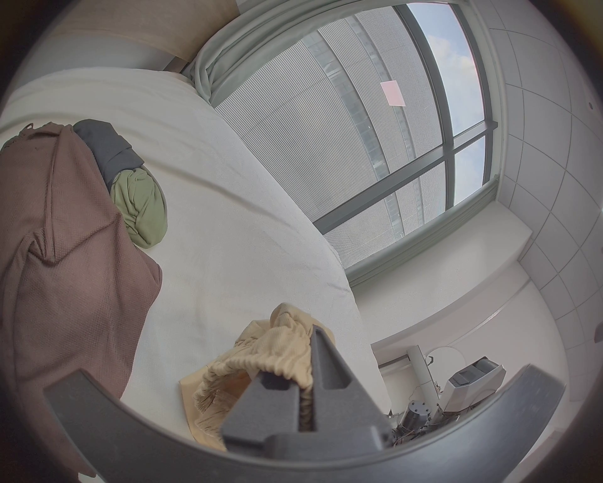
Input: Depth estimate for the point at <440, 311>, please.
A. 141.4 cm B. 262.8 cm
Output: A. 141.4 cm
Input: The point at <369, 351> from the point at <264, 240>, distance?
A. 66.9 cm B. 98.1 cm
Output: B. 98.1 cm
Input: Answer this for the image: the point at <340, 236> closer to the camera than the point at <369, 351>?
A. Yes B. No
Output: B. No
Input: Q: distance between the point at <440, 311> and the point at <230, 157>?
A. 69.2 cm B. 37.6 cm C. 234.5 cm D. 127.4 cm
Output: C. 234.5 cm
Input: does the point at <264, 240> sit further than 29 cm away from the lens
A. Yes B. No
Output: A. Yes
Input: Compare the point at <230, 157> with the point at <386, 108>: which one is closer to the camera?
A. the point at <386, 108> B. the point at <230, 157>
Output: B. the point at <230, 157>
